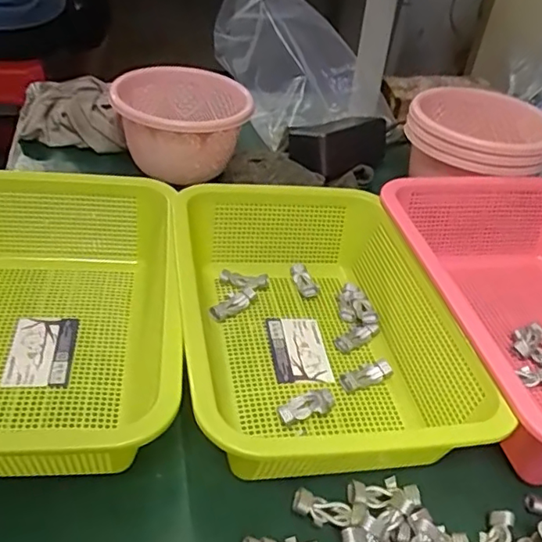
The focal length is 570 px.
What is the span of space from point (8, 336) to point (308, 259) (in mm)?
259

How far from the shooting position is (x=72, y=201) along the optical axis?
0.474 m

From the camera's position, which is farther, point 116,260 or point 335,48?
point 335,48

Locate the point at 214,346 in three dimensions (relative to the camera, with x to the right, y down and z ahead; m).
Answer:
(-0.043, 0.058, 0.439)

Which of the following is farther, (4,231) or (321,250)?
(321,250)

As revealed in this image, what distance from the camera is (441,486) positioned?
376 mm

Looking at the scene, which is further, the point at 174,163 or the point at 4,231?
the point at 174,163

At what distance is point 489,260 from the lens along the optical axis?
0.562m

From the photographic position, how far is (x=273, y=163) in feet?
1.946

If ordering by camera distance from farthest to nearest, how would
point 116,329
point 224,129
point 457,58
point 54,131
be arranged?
point 457,58
point 54,131
point 224,129
point 116,329

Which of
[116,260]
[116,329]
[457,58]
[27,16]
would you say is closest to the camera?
[116,329]

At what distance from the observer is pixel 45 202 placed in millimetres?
471

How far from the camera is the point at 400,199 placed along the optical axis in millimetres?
521

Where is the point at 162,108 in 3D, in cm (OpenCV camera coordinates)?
(-12.5, -18.6, 65.6)

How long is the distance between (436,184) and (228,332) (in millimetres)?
239

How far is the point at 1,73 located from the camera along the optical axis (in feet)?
4.157

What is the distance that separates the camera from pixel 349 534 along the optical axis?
1.009ft

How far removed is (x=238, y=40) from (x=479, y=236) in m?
0.429

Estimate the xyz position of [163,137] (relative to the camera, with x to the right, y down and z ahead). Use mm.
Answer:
(-106, -132, 565)

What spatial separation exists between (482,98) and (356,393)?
15.87 inches

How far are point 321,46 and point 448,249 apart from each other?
369 mm

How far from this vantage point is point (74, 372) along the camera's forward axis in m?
0.401

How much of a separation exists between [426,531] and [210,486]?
0.132m
